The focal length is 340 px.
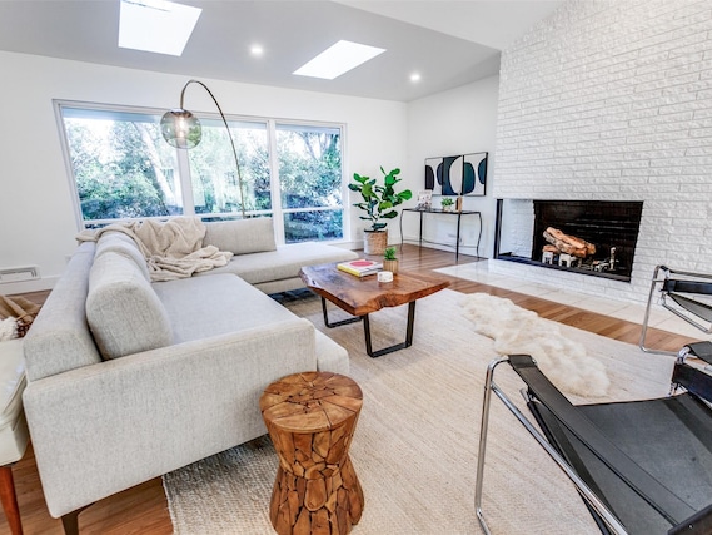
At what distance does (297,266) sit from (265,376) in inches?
77.3

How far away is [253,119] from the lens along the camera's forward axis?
484 centimetres

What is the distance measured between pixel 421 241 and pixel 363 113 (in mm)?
2378

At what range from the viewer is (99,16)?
279 cm

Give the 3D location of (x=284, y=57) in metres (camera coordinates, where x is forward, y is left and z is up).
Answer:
(3.80, 0.80, 2.34)

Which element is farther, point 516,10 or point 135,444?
point 516,10

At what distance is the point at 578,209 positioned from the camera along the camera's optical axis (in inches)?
137

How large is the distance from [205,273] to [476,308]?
92.7 inches

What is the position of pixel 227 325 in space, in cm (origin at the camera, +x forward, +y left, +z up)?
(170, 65, -29)

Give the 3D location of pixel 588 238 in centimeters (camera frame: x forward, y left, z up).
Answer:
(349, -237, 29)

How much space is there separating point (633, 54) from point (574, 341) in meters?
2.53

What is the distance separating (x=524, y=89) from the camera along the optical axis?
12.3 ft

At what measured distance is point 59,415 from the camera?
0.94 meters

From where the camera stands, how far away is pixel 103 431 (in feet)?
3.34

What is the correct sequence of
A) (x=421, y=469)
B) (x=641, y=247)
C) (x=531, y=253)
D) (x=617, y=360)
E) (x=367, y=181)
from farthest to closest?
(x=367, y=181), (x=531, y=253), (x=641, y=247), (x=617, y=360), (x=421, y=469)

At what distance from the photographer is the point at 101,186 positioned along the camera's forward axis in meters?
4.03

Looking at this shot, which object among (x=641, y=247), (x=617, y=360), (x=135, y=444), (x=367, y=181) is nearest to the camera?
(x=135, y=444)

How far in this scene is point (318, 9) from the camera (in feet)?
9.48

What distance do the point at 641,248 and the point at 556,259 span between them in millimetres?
738

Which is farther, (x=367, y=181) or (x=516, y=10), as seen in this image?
(x=367, y=181)

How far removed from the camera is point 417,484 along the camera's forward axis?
130 cm

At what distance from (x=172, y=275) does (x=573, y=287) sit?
3.84 meters

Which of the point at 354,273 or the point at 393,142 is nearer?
the point at 354,273
